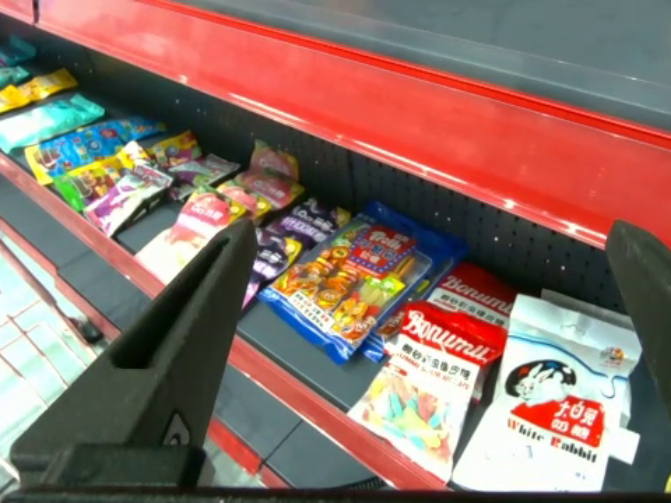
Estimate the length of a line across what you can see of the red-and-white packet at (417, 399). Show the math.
True size ≈ 16.5 cm
Endpoints: (397, 449), (454, 313)
Size in the image = √((454 − 397)² + (449 − 313)²) = 147 px
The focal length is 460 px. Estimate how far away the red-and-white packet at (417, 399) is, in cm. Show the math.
Distance from the camera = focal length × true size ÷ size in the image = 460 × 16.5 ÷ 147 = 51.6 cm
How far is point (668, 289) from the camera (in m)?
0.10
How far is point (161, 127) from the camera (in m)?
1.00
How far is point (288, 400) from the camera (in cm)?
56.4
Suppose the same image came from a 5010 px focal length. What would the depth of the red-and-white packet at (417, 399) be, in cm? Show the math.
Distance from the camera = focal length × true size ÷ size in the image = 5010 × 16.5 ÷ 147 = 562.3 cm
